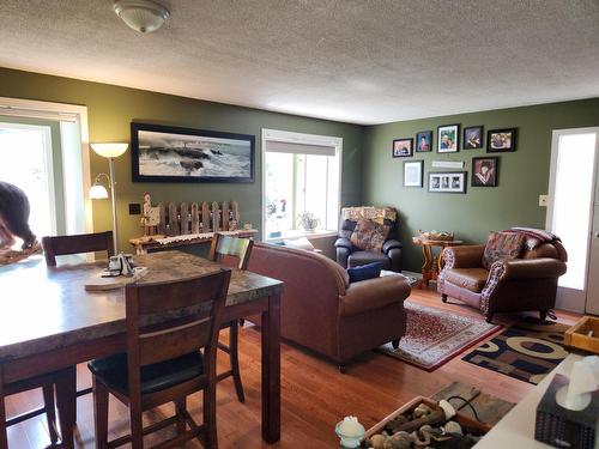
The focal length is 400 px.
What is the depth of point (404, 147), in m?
5.926
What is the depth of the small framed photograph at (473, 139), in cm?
512.5
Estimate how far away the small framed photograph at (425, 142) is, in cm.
564.5
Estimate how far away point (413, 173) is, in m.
5.816
